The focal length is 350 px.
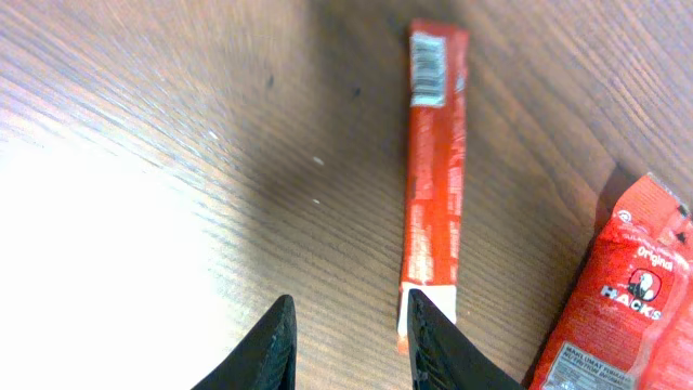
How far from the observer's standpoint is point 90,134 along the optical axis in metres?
0.124

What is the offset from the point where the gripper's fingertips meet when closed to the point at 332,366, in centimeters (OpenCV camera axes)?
(-0.5, 4.6, 7.0)

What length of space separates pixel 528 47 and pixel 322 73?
118 mm

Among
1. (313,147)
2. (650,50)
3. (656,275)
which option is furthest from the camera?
(650,50)

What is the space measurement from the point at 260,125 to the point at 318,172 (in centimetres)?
3.2

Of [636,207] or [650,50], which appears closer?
[636,207]

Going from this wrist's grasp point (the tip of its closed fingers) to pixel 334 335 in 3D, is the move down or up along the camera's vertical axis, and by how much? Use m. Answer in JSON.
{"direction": "down", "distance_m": 0.031}

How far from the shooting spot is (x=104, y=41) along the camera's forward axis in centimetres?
12.3

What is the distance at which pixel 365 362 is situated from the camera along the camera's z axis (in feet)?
0.558

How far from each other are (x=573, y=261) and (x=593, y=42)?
131 millimetres

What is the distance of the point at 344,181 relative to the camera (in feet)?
0.519

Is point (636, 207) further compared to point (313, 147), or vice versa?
point (636, 207)

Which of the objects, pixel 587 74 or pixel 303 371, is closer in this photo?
pixel 303 371

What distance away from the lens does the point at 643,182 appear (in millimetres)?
201

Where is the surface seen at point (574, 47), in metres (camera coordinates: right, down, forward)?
(0.132, -0.084, 0.199)

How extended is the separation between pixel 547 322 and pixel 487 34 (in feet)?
0.559

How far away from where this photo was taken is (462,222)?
0.183m

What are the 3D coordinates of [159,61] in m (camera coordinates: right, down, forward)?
(-0.068, -0.049, 0.129)

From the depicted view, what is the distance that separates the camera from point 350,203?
16.0 centimetres

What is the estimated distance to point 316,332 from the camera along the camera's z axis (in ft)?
0.525

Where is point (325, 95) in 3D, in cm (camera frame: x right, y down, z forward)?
(-0.8, -4.2, 15.1)

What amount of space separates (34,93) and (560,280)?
26.9 centimetres

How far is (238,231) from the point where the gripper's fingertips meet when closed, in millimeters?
68

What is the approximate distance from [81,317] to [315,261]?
90 millimetres

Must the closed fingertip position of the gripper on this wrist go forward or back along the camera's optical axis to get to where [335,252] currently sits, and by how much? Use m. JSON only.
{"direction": "forward", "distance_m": 0.065}

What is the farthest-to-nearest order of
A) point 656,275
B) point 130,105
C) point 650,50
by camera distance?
point 650,50
point 656,275
point 130,105

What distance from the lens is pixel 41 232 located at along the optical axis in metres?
0.121
